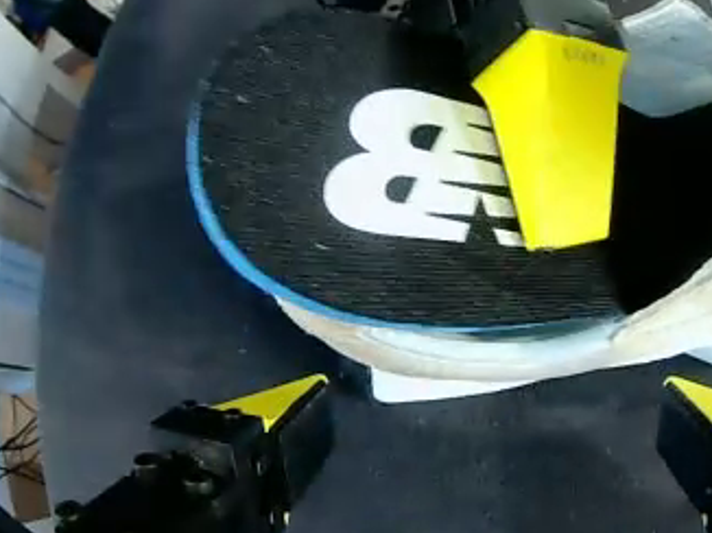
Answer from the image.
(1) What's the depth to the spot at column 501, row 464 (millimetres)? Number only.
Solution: 176
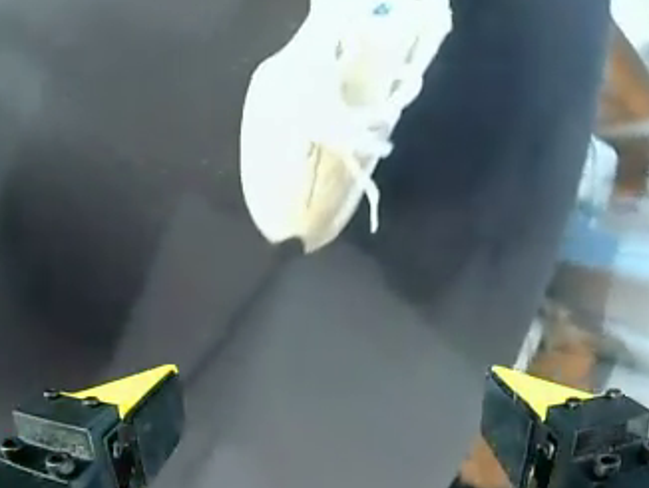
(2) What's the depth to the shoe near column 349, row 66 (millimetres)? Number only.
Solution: 265
